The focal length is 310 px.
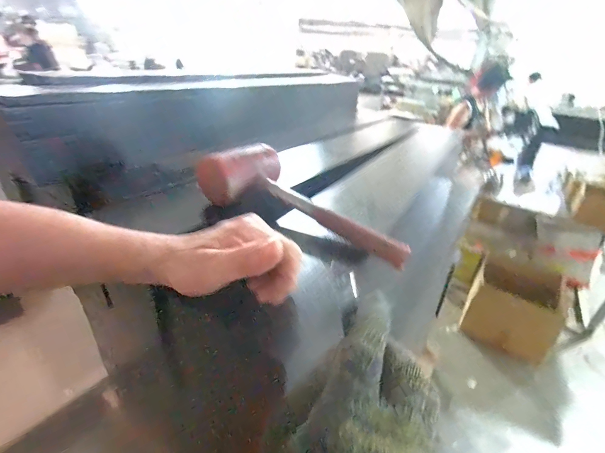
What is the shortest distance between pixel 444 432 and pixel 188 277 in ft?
5.638

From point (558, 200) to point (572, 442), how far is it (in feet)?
4.574

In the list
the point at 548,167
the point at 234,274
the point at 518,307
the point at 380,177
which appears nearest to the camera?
the point at 234,274

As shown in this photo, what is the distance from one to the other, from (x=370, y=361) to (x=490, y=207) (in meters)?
2.768

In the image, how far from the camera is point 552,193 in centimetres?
174.3

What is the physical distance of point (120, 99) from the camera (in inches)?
20.42

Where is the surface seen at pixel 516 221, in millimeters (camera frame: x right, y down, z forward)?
(1625, -47, 2360)

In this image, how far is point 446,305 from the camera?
2.193 m

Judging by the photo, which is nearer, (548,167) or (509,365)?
(509,365)

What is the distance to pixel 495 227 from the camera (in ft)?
8.077

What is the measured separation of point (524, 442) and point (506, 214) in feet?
5.025

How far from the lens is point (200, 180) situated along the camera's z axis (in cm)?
39.5

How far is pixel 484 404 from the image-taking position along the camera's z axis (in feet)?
6.053

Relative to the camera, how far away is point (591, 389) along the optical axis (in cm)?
200.4

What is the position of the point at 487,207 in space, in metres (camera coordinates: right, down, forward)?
(1.496, -0.163, 2.509)

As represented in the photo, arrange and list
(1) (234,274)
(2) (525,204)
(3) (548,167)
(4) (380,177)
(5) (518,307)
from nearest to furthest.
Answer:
1. (1) (234,274)
2. (4) (380,177)
3. (2) (525,204)
4. (5) (518,307)
5. (3) (548,167)

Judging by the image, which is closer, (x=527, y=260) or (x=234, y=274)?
(x=234, y=274)

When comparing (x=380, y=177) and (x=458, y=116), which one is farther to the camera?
(x=458, y=116)

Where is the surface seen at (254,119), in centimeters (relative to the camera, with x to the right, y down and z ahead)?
(-11.7, -26.2, 75.5)

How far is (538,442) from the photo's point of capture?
1908 mm

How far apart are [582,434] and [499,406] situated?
1.708 ft

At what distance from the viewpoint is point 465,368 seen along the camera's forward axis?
6.598 feet

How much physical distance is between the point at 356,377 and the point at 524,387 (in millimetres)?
2179
